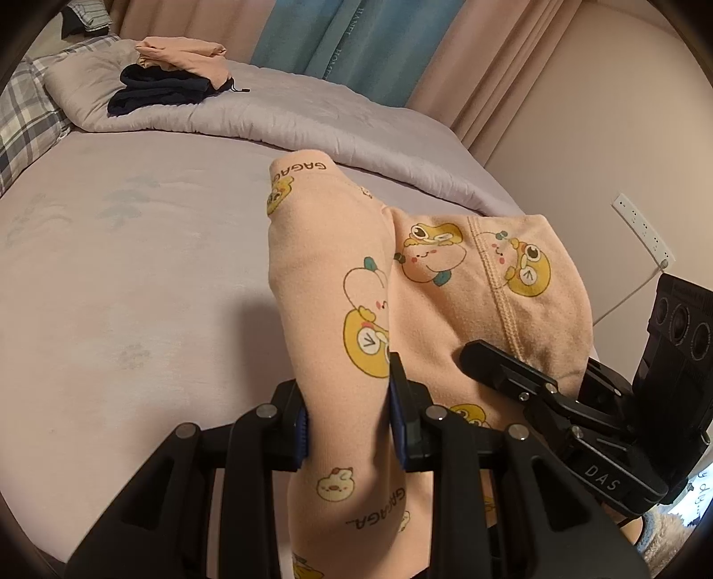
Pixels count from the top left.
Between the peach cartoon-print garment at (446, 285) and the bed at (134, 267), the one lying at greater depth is the bed.
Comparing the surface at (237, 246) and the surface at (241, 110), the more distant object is the surface at (241, 110).
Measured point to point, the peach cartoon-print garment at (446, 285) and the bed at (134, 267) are two hundred sixty-seven millimetres apart.
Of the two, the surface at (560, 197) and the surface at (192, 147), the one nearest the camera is the surface at (192, 147).
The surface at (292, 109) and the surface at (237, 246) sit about three hundred eighty-nine millimetres from each other.
